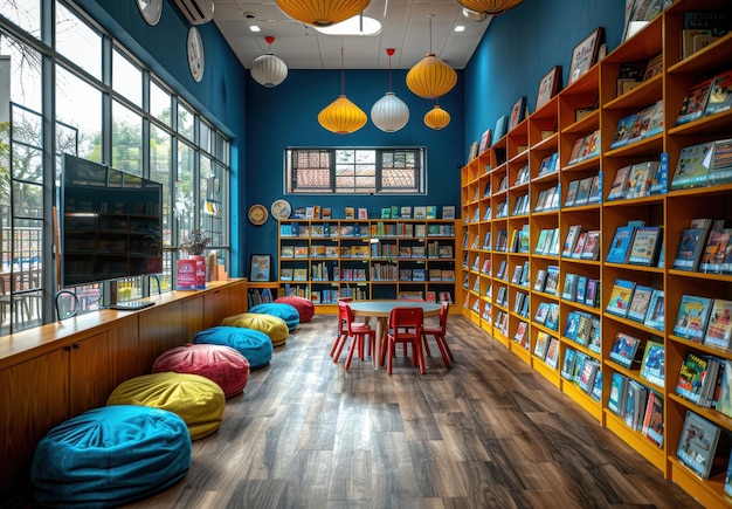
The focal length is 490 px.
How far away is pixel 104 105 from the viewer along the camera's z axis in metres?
4.37

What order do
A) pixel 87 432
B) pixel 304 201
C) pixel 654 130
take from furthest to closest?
pixel 304 201
pixel 654 130
pixel 87 432

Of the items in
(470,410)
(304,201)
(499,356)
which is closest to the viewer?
(470,410)

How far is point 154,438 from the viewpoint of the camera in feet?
8.23

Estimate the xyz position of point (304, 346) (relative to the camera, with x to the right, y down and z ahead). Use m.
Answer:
(-0.78, 1.17, 6.16)

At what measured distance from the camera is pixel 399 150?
959 centimetres

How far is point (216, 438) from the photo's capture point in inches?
128

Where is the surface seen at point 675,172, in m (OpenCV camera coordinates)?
(1.74, -0.46, 2.73)

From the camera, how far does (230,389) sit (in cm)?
404

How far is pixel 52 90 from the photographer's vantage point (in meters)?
3.55

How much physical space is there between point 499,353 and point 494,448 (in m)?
2.78

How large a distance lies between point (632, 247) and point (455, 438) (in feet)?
5.71

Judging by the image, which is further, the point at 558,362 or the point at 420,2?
the point at 420,2

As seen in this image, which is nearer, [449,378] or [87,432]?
[87,432]

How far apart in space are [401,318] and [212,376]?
1.86 metres

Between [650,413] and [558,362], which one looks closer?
[650,413]

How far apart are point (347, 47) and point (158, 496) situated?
24.8ft

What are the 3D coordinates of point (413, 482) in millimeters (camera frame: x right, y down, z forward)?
(258, 1241, 2641)

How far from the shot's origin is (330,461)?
2.90 metres

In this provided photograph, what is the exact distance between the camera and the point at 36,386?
8.37 ft

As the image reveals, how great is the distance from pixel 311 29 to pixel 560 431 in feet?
21.9

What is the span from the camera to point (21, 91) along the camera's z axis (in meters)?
3.26

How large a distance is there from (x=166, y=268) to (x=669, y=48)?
5.30 meters
